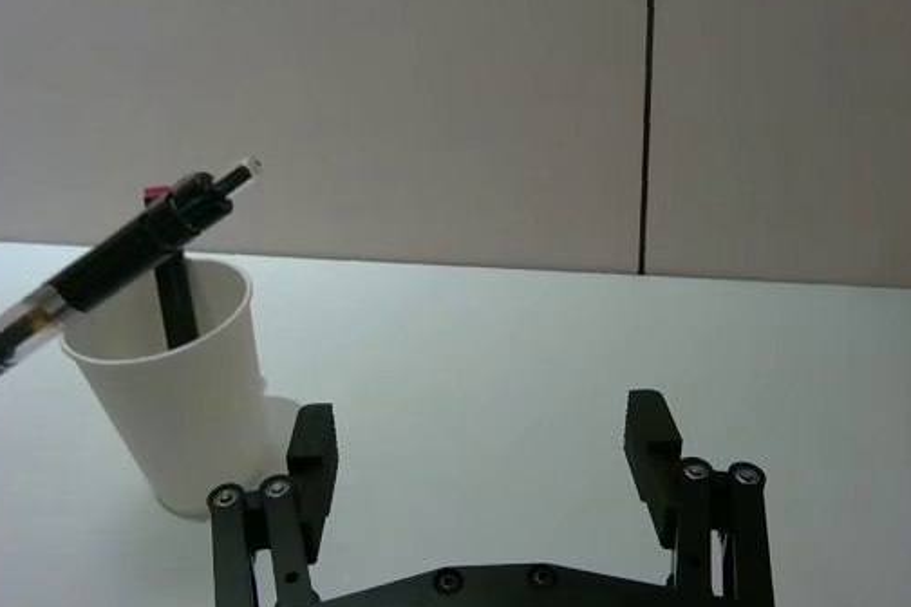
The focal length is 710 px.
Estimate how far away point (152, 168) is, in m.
0.601
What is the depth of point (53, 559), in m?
0.361
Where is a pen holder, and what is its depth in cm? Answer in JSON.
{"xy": [187, 407], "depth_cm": 32.8}
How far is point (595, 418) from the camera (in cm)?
41.5
